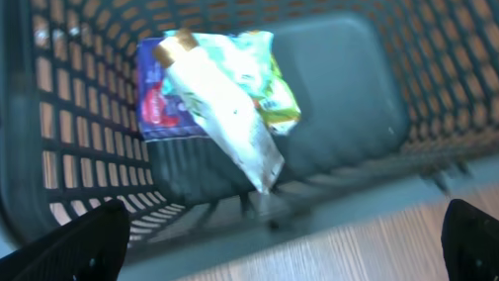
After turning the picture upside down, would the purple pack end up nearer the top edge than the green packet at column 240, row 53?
Yes.

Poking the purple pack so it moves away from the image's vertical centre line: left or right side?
Right.

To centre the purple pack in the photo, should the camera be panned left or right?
Left.

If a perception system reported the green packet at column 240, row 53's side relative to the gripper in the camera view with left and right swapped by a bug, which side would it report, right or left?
Right.

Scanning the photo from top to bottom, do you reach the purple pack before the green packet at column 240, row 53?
No.

